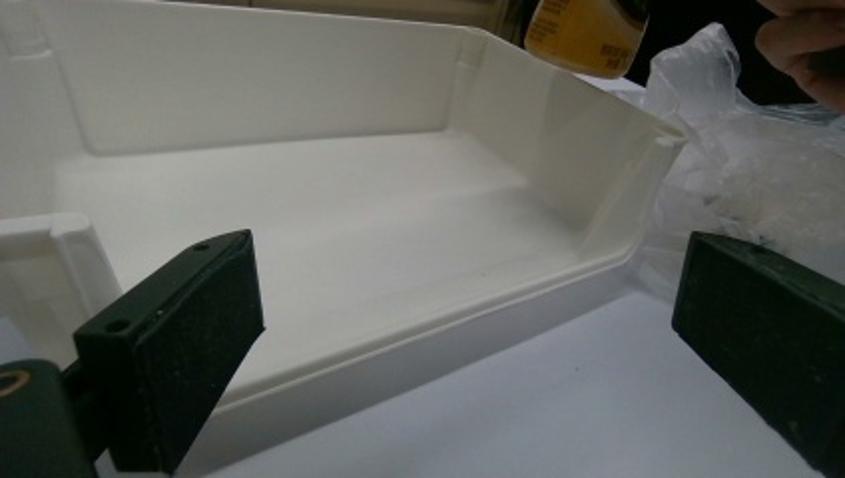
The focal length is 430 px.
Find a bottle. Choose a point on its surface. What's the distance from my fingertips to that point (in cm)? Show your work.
Where the fingertips would meet: at (461, 246), depth ≈ 11.2 cm
Bottle: at (584, 32), depth ≈ 22.2 cm
Ahead = object depth - fingertip depth = 22.2 - 11.2 = 11.0 cm
Right of the fingertips ≈ 7.4 cm
Down from the fingertips ≈ -10.9 cm
Total distance = √(ahead² + right² + down²) = √(11.0² + 7.4² + (-10.9)²) = 17.2 cm
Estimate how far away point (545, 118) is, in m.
0.30
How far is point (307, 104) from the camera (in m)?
0.30
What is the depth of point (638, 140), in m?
0.24
